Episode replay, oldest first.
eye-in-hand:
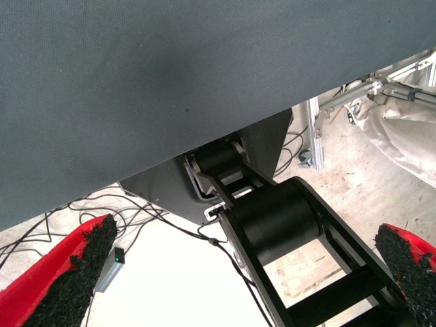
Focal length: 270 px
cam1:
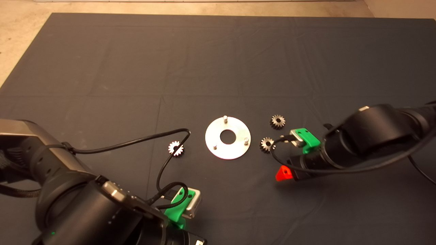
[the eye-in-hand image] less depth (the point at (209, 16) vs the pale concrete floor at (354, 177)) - the point at (209, 16)
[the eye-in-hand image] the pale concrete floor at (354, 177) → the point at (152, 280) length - 1.38 meters
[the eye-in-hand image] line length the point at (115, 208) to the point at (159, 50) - 1.16 meters
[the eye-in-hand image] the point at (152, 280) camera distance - 1.45 meters
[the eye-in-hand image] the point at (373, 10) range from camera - 0.18 meters
